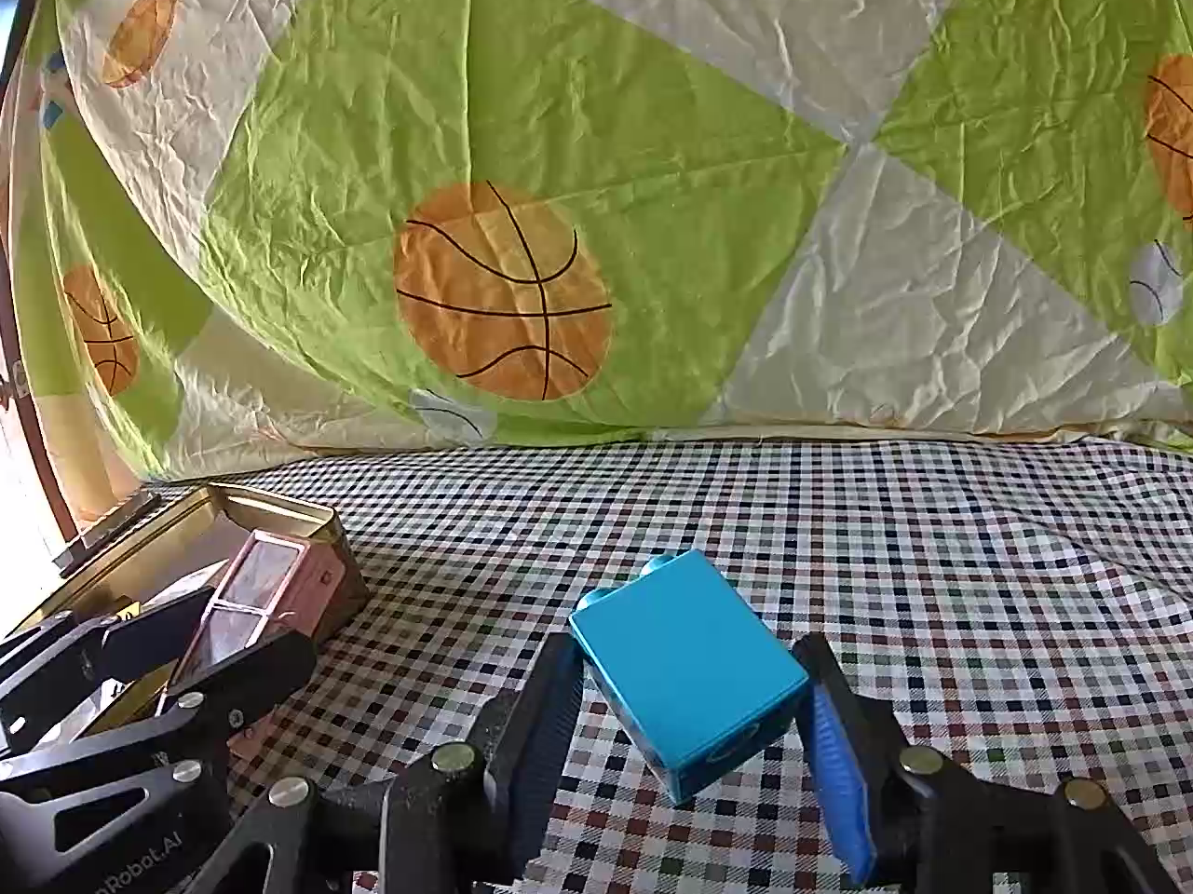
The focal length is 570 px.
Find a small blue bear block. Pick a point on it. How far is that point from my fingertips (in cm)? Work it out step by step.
Where the fingertips would meet: at (687, 658), depth ≈ 12.9 cm
Small blue bear block: at (699, 684), depth ≈ 9.9 cm
Ahead = object depth - fingertip depth = 9.9 - 12.9 = -3.0 cm
Right of the fingertips ≈ 0.2 cm
Down from the fingertips ≈ -0.3 cm
Distance = √(ahead² + right² + down²) = √((-3.0)² + 0.2² + (-0.3)²) = 3.0 cm
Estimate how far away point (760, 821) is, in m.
0.161
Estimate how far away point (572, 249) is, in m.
0.333
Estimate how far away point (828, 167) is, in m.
0.300
